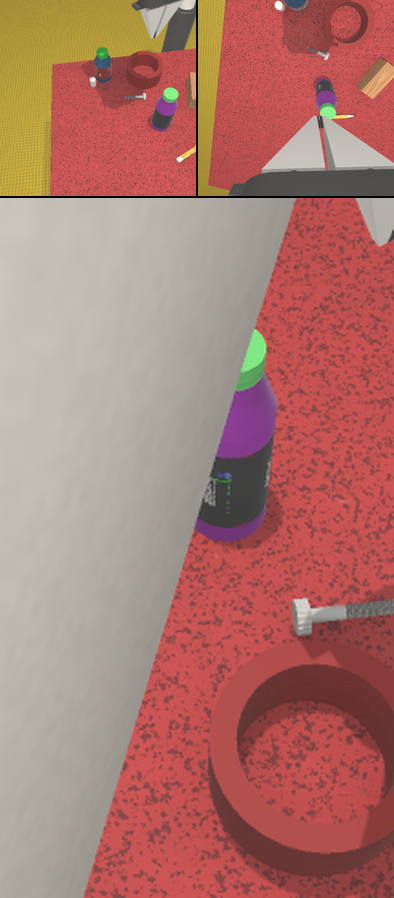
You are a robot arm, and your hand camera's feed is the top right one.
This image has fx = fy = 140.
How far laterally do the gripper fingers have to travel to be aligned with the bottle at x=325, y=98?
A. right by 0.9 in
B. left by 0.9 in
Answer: A.
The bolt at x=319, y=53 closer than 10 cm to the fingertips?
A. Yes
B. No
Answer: B.
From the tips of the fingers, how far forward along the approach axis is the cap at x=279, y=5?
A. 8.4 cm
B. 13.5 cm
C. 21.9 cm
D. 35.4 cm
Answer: C.
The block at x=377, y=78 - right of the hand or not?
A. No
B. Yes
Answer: B.
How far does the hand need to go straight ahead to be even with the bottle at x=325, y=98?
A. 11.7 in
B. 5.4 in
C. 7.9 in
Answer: B.
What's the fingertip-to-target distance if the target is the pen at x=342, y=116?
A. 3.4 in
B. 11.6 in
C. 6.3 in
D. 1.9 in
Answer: B.
